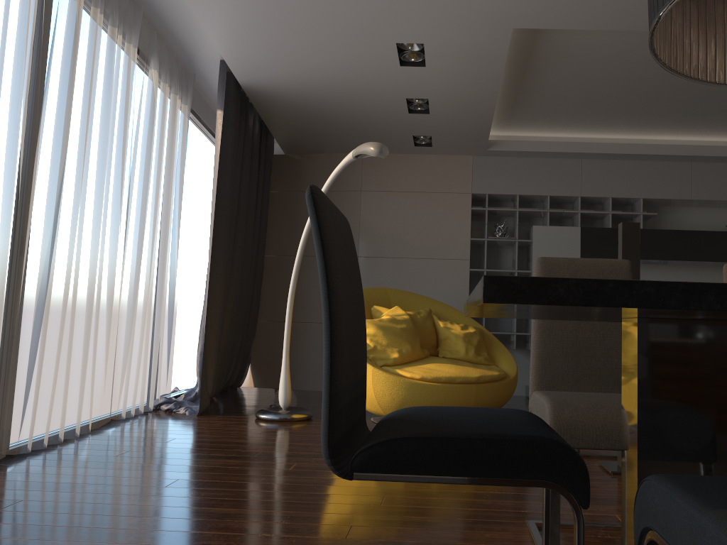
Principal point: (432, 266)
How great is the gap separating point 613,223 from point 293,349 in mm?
3689

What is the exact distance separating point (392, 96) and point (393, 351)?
2.04m

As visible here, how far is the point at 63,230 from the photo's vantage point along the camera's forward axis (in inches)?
129

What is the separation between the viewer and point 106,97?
11.9 ft

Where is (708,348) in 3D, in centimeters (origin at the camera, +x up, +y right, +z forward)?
(-17, 58, 132)

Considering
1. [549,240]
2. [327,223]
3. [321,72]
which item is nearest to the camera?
[327,223]

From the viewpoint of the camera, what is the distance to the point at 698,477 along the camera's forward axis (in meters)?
0.87

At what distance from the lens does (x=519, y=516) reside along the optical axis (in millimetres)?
2306

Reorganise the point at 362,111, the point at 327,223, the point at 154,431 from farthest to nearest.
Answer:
the point at 362,111 > the point at 154,431 > the point at 327,223

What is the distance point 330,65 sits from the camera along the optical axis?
4403 mm

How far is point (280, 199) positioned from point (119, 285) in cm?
289

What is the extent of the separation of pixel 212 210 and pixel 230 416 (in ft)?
5.00

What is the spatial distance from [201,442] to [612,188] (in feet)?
15.4

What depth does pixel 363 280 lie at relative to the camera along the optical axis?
21.2 ft

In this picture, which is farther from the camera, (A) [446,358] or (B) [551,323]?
(A) [446,358]

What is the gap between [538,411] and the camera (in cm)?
195

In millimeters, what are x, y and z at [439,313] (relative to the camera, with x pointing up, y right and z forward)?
(-395, 64, 5247)

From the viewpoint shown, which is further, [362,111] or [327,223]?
[362,111]

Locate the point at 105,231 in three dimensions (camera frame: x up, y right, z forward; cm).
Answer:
(21, -194, 371)

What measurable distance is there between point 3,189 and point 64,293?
0.72 m

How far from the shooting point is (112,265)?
3794 millimetres

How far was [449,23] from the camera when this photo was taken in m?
3.73

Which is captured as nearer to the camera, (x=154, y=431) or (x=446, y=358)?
(x=154, y=431)
